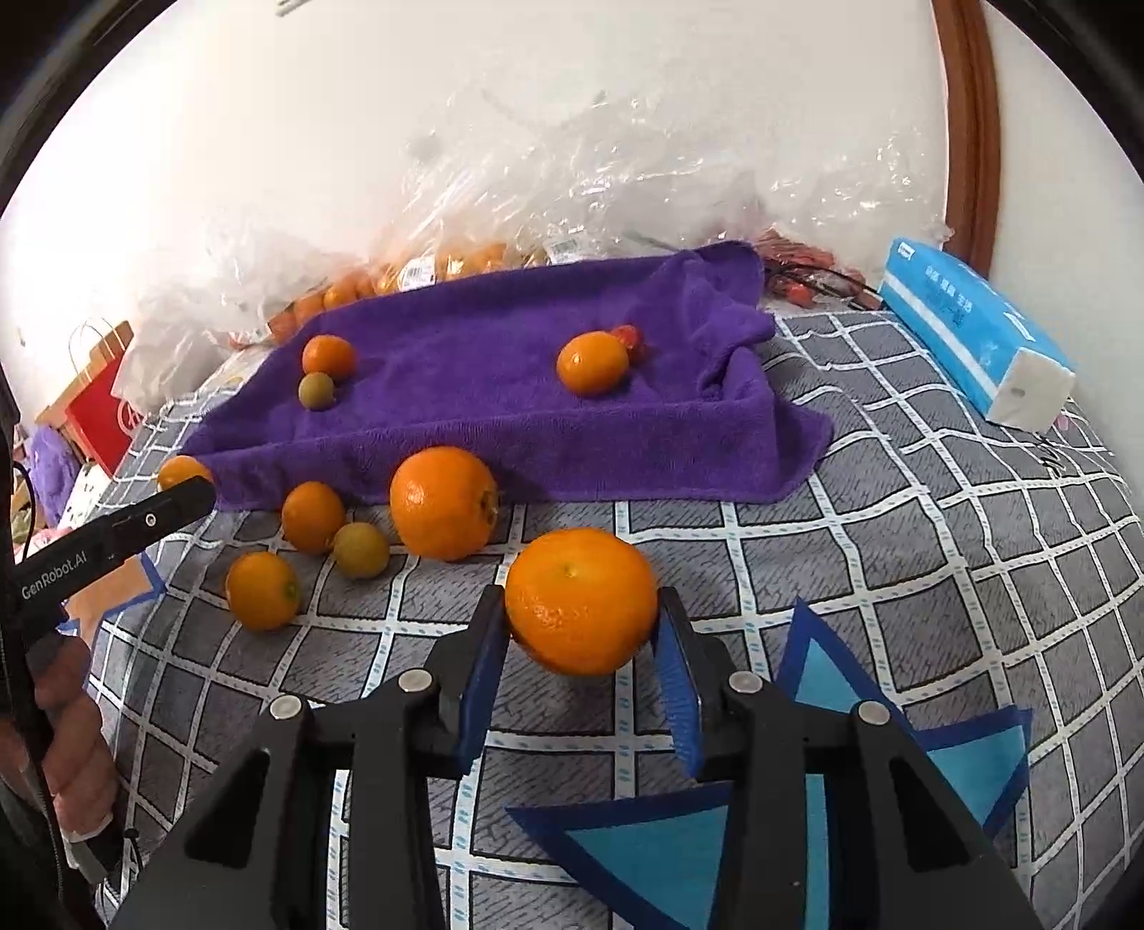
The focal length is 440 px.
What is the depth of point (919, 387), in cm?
19.2
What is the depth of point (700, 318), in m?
0.231
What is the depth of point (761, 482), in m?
0.162
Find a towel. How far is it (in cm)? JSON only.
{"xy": [455, 360], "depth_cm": 28.0}
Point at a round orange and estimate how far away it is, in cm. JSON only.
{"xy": [581, 601], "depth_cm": 9.9}
